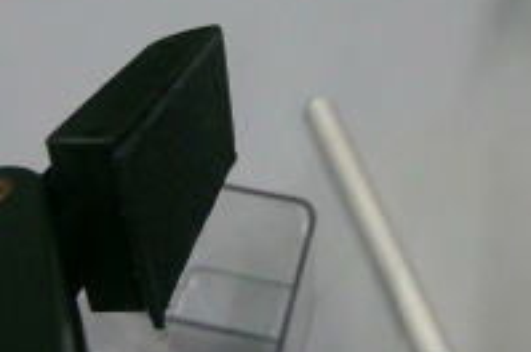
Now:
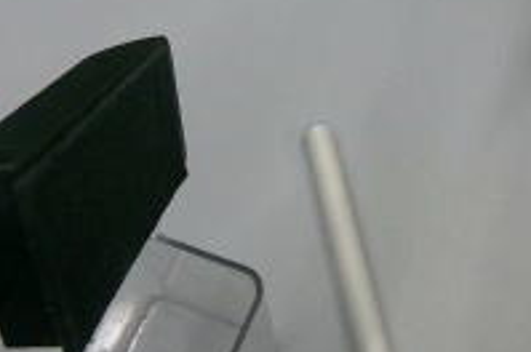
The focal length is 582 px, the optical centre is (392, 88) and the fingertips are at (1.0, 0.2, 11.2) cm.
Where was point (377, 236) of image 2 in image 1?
[387, 190]
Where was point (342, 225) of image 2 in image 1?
[356, 181]
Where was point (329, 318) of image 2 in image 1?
[358, 266]
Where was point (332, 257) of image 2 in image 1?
[349, 213]
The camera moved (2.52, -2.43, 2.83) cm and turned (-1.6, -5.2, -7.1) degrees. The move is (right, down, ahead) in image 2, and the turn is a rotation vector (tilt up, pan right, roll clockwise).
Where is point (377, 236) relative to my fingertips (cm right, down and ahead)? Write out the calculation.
In image 1: (387, 190)
Lens distortion: small
With the camera's turn undone = (387, 190) rotated by (1.6, 5.2, 7.1) degrees = (428, 175)
Parallax in y = 175 - 236 = -61 px
Pixels from centre = 175 - 88 = 87 px
Depth = (focal length * move down - pixels from centre * move ahead) / parallax = (582 * (-2.43) - 87 * 2.83) / (-61) = (-1414.26 - 246.21) / (-61) = -1660.47 / (-61) = 27.2 cm
Right of the camera = (x - centre x) * depth / focal length = (377 - 392) * 27.2 / 582 = -0.7 cm
Down from the camera = (y - centre y) * depth / focal length = (236 - 88) * 27.2 / 582 = 6.9 cm
Offset = (right, down, depth) - fingertips = (-0.7, 6.9, 27.2) - (1.0, 0.2, 11.2) = (-1.7, 6.7, 16.0) cm
Between the fingers? no
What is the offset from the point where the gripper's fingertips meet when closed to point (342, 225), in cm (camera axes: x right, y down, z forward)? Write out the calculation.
In image 1: (356, 181)
Lens distortion: small
With the camera's turn undone = (356, 181) rotated by (1.6, 5.2, 7.1) degrees = (399, 162)
Parallax in y = 162 - 225 = -63 px
Pixels from centre = 162 - 88 = 74 px
Depth = (focal length * move down - pixels from centre * move ahead) / parallax = (582 * (-2.43) - 74 * 2.83) / (-63) = (-1414.26 - 209.42) / (-63) = -1623.68 / (-63) = 25.8 cm
Right of the camera = (x - centre x) * depth / focal length = (342 - 392) * 25.8 / 582 = -2.2 cm
Down from the camera = (y - centre y) * depth / focal length = (225 - 88) * 25.8 / 582 = 6.1 cm
Offset = (right, down, depth) - fingertips = (-2.2, 6.1, 25.8) - (1.0, 0.2, 11.2) = (-3.2, 5.9, 14.6) cm
Between the fingers? no
